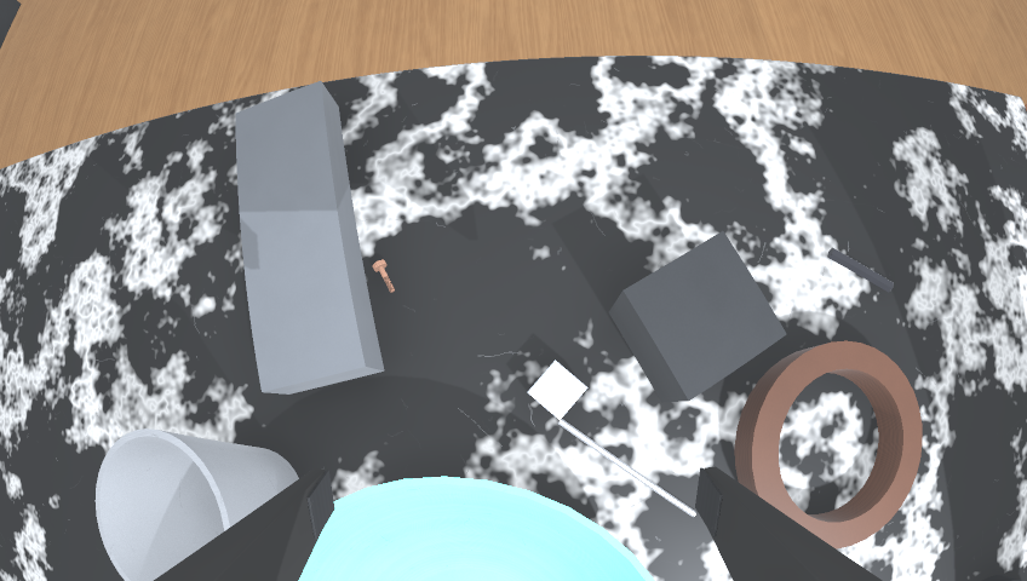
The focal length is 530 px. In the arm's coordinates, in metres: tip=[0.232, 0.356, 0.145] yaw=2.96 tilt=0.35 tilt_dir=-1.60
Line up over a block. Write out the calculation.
Block: at (557, 390)
Where the gripper would land: (530, 451)
Error right in the picture ≈ 0.013 m
Error up in the picture ≈ 0.029 m
Picture right, in the arm's axes = (cos(yaw), sin(yaw)) = (cos(2.96), sin(2.96)) = (-0.984, 0.181)
Picture up, in the arm's axes = (-sin(yaw), cos(yaw)) = (-0.181, -0.984)
Move = error right · picture right + error up · picture up = 0.013 · (-0.984, 0.181) + 0.029 · (-0.181, -0.984) = (-0.018, -0.026) m
Target = tip + move = (0.232, 0.356) + (-0.018, -0.026) = (0.214, 0.330) m
Length of the move = √((-0.018)² + (-0.026)²) = 0.032 m
Lined up to begin with (within 0.02 m)? 0.032 ≥ 0.02, so no
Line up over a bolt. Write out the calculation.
Bolt: at (382, 269)
Where the gripper would land: (530, 451)
Error right in the picture ≈ -0.075 m
Error up in the picture ≈ 0.091 m
Picture right, in the arm's axes = (cos(yaw), sin(yaw)) = (cos(2.96), sin(2.96)) = (-0.984, 0.181)
Picture up, in the arm's axes = (-sin(yaw), cos(yaw)) = (-0.181, -0.984)
Move = error right · picture right + error up · picture up = -0.075 · (-0.984, 0.181) + 0.091 · (-0.181, -0.984) = (0.057, -0.103) m
Target = tip + move = (0.232, 0.356) + (0.057, -0.103) = (0.289, 0.253) m
Length of the move = √(0.057² + (-0.103)²) = 0.118 m
Lined up to begin with (within 0.02 m)? 0.118 ≥ 0.02, so no
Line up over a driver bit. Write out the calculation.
Driver bit: at (626, 467)
Where the gripper would land: (530, 451)
Error right in the picture ≈ 0.047 m
Error up in the picture ≈ -0.010 m
Picture right, in the arm's axes = (cos(yaw), sin(yaw)) = (cos(2.96), sin(2.96)) = (-0.984, 0.181)
Picture up, in the arm's axes = (-sin(yaw), cos(yaw)) = (-0.181, -0.984)
Move = error right · picture right + error up · picture up = 0.047 · (-0.984, 0.181) + (-0.010) · (-0.181, -0.984) = (-0.044, 0.018) m
Target = tip + move = (0.232, 0.356) + (-0.044, 0.018) = (0.188, 0.374) m
Length of the move = √((-0.044)² + 0.018²) = 0.048 m
Lined up to begin with (within 0.02 m)? 0.048 ≥ 0.02, so no
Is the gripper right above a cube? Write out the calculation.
Cube: at (695, 320)
Where the gripper would land: (530, 451)
Error right in the picture ≈ 0.069 m
Error up in the picture ≈ 0.054 m
Picture right, in the arm's axes = (cos(yaw), sin(yaw)) = (cos(2.96), sin(2.96)) = (-0.984, 0.181)
Picture up, in the arm's axes = (-sin(yaw), cos(yaw)) = (-0.181, -0.984)
Move = error right · picture right + error up · picture up = 0.069 · (-0.984, 0.181) + 0.054 · (-0.181, -0.984) = (-0.078, -0.041) m
Target = tip + move = (0.232, 0.356) + (-0.078, -0.041) = (0.154, 0.315) m
Length of the move = √((-0.078)² + (-0.041)²) = 0.088 m
Lined up (within 0.02 m)? 0.088 ≥ 0.02, so no
